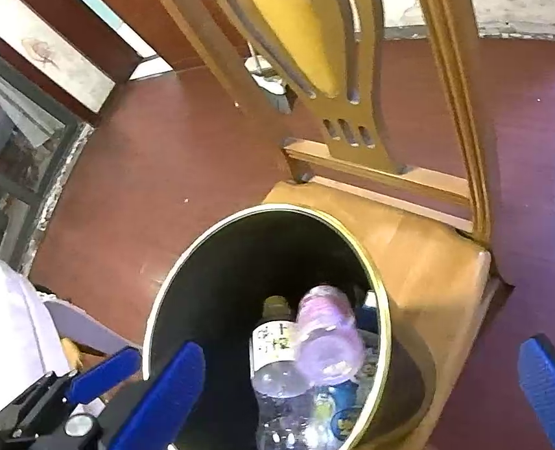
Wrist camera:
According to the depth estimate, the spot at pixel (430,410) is 0.421 m from the camera.
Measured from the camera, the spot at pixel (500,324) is 0.734 m away.
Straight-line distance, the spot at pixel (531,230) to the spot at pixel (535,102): 0.392 m.
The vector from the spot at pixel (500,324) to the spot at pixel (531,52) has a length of 0.830 m.
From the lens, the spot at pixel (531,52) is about 0.942 m away.
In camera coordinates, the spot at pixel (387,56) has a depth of 1.291 m.
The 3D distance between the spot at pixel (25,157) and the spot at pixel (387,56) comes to 2.619 m.
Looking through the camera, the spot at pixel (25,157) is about 2.531 m away.
